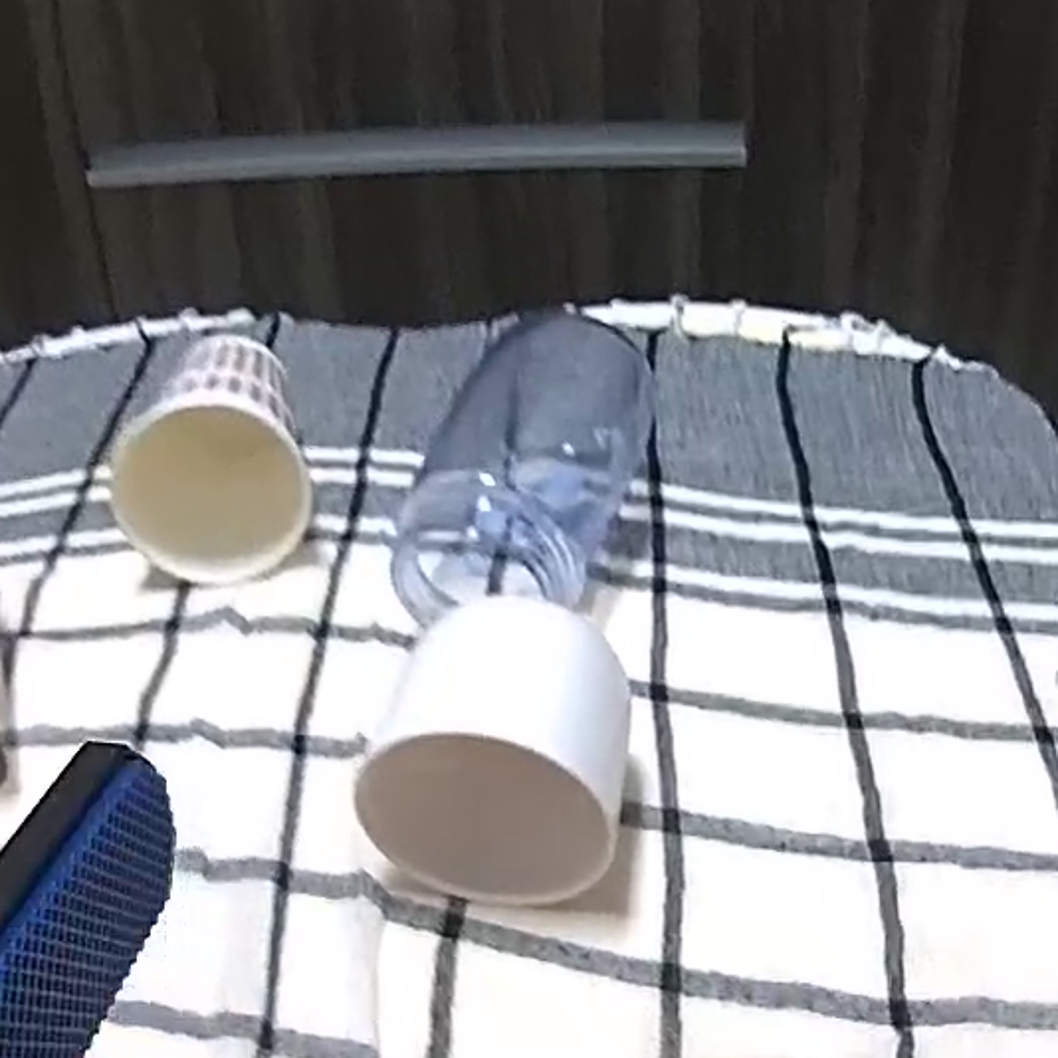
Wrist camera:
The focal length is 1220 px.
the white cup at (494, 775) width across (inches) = 2.4
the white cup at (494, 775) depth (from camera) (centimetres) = 28.8
